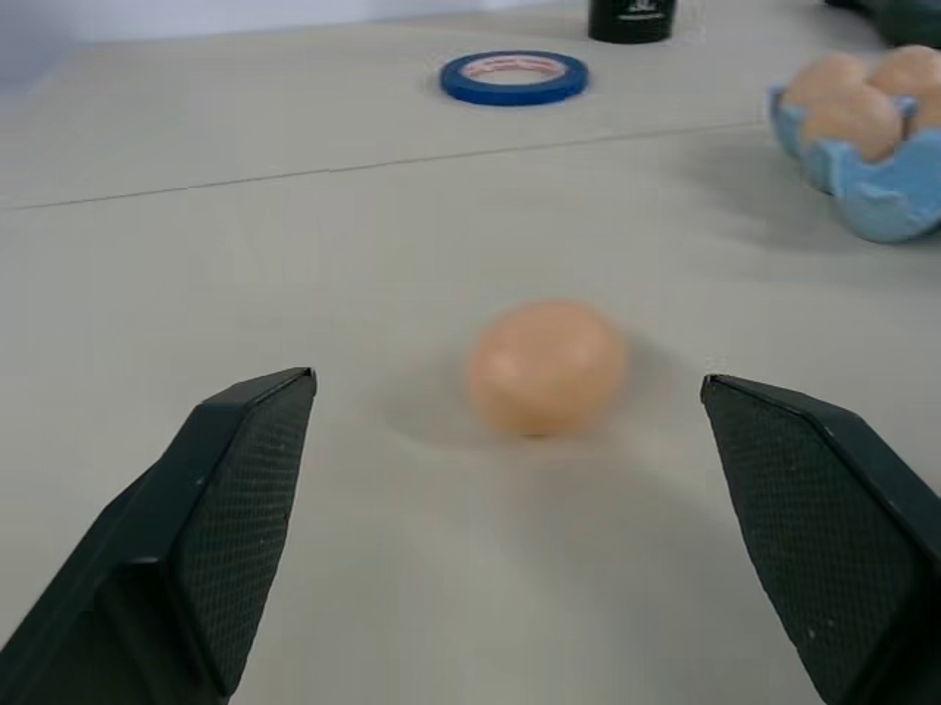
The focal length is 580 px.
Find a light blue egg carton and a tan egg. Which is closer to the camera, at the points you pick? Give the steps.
Light blue egg carton: pixel (887, 199), depth ≈ 23.2 cm
Tan egg: pixel (860, 116), depth ≈ 25.6 cm
Compare the depths: 23.2 < 25.6
Closer to the camera: light blue egg carton
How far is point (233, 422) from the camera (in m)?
0.072
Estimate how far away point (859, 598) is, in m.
0.063
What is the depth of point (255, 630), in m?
0.075
